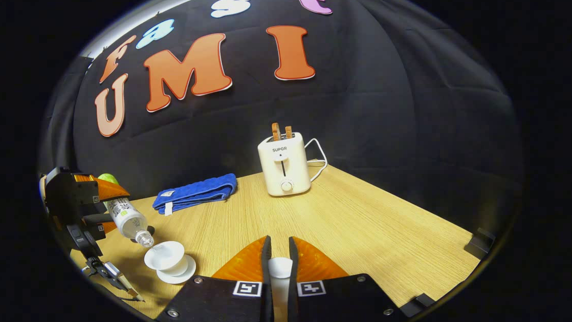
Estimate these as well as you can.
Q: What's the depth to point x=177, y=162?
A. 527 cm
B. 252 cm
C. 57 cm
D. 120 cm
A: C
Q: What's the depth to point x=140, y=202?
A. 37 cm
B. 73 cm
C. 52 cm
A: C
Q: What's the depth to point x=229, y=223?
A. 6 cm
B. 11 cm
C. 34 cm
D. 20 cm
A: C
Q: What's the depth to point x=145, y=207?
A. 73 cm
B. 47 cm
A: B
Q: What's the depth to point x=166, y=131?
A. 12 cm
B. 25 cm
C. 52 cm
A: C
Q: What's the depth to point x=335, y=127?
A. 146 cm
B. 68 cm
C. 32 cm
D. 311 cm
A: B
Q: what depth is point x=363, y=133 at
A. 414 cm
B. 63 cm
C. 221 cm
D. 118 cm
A: B
Q: How far is point x=363, y=133 to point x=177, y=162?
A. 79 cm
B. 50 cm
C. 123 cm
D. 193 cm
A: A
